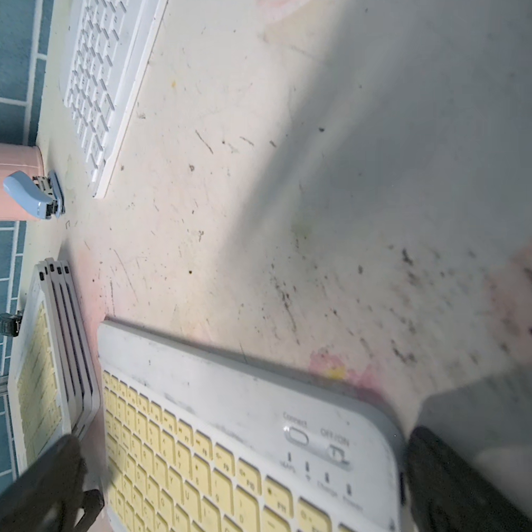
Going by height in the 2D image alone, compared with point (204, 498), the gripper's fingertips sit higher.
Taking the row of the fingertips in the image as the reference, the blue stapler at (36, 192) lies above it.
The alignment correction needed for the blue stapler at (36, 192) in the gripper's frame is 8.2 inches to the left and 1.3 inches down.
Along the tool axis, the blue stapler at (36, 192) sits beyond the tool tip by 11.2 inches.
